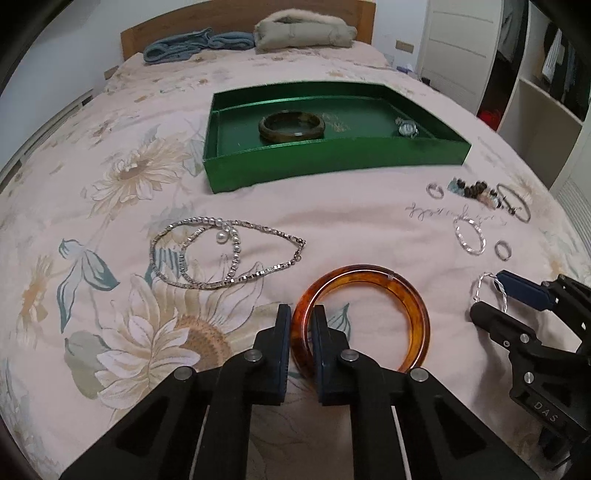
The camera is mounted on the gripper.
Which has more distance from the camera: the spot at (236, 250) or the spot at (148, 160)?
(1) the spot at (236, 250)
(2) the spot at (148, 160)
(2) the spot at (148, 160)
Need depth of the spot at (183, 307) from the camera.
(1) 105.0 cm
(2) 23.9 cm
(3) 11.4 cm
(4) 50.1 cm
(3) 11.4 cm
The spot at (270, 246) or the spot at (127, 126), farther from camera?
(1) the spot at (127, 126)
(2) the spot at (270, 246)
(1) the spot at (127, 126)
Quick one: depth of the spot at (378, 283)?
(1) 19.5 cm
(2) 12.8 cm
(2) 12.8 cm
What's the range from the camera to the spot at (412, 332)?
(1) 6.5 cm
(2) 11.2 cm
(2) 11.2 cm
